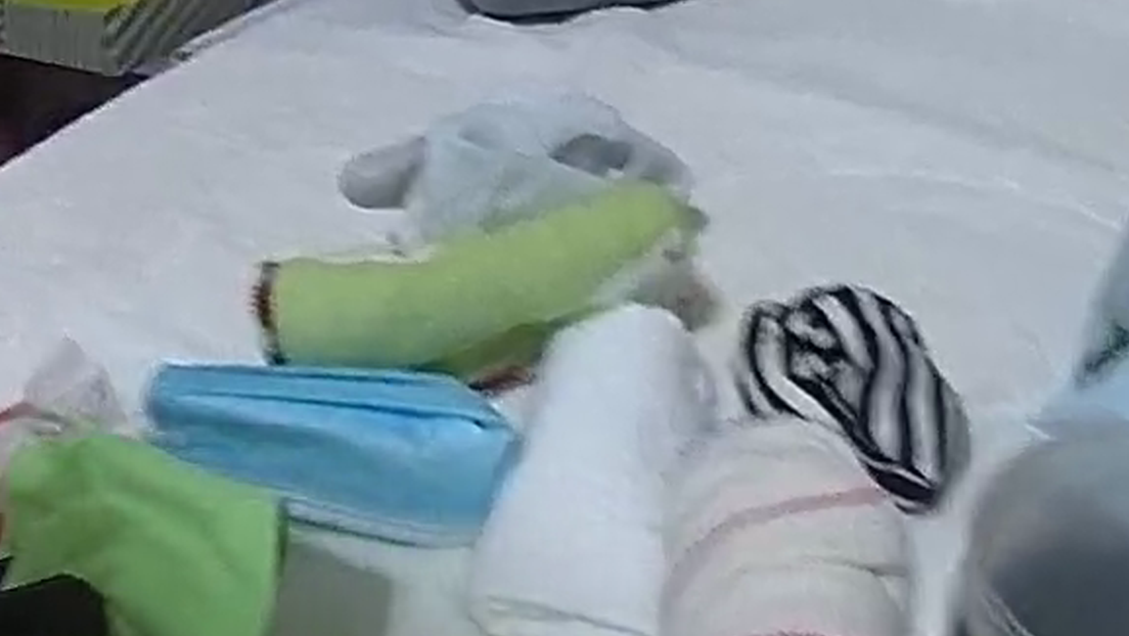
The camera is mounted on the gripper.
[request] If a finger tracing straight across the picture must touch the black-and-white striped sock near [838, 355] before the blue face mask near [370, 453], does it start from the right or left?
[reply] right
[request] Moving rightward in the image from the black-and-white striped sock near [838, 355], is the gripper heading away from or toward the blue face mask?
[reply] away from
[request] With scissors working down from the picture's top, which of the blue face mask or the black-and-white striped sock near [838, 355] do they reach first?
[reply] the black-and-white striped sock
